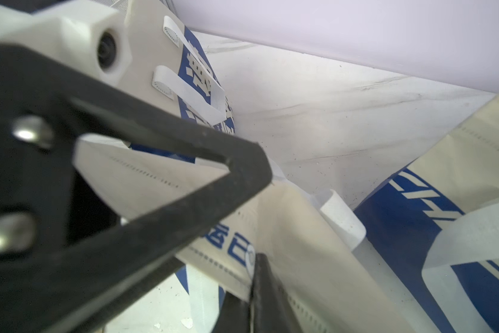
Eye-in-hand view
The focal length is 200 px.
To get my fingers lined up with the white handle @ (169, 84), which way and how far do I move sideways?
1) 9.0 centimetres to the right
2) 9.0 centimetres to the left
2
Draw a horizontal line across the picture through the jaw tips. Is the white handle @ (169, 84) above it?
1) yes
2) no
1
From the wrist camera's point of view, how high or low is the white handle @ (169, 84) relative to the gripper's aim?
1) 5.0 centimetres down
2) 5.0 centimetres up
2
